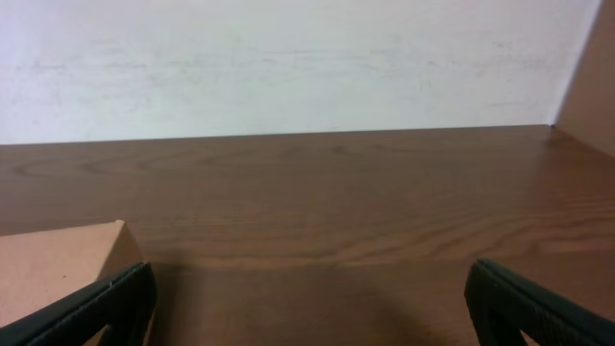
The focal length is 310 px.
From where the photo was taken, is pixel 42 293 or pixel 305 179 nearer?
pixel 42 293

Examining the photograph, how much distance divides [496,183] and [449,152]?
0.353ft

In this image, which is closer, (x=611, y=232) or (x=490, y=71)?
(x=611, y=232)

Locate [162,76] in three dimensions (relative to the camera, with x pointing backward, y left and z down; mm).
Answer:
(-538, 246, -165)

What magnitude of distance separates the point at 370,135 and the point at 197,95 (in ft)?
1.100

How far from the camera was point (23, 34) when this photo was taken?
0.493 m

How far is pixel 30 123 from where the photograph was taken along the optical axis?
1.851 ft

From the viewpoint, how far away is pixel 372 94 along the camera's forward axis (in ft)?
1.957

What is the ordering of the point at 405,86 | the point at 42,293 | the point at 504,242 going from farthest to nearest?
1. the point at 405,86
2. the point at 504,242
3. the point at 42,293

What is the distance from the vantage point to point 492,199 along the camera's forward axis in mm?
424

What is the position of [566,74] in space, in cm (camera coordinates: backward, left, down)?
(-60.8, -51.6, -19.1)

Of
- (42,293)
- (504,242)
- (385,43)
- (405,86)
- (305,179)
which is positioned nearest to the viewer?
(42,293)

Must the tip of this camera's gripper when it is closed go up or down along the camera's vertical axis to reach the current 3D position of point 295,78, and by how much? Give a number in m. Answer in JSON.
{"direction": "up", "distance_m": 0.205}

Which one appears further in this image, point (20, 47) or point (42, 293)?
point (20, 47)

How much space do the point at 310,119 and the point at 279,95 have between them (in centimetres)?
7.8

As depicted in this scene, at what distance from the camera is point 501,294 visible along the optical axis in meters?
0.077

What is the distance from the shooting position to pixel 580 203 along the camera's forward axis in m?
0.414

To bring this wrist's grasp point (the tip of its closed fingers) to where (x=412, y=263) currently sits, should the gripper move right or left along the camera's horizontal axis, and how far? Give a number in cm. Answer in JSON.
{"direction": "right", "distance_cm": 11.4}

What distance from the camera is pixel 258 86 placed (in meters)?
0.569

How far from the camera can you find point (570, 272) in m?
0.312

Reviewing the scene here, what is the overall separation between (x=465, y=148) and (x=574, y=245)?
0.816 feet

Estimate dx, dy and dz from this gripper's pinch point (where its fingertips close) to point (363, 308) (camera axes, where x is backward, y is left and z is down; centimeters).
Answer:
(-18.7, -5.4, 8.9)

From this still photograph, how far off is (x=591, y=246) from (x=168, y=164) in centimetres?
58.5

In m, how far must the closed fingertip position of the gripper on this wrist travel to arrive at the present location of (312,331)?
0.196

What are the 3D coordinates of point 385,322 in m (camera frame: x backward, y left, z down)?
(-0.269, -0.070, 0.131)

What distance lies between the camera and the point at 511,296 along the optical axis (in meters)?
0.073

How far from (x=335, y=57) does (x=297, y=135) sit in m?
0.163
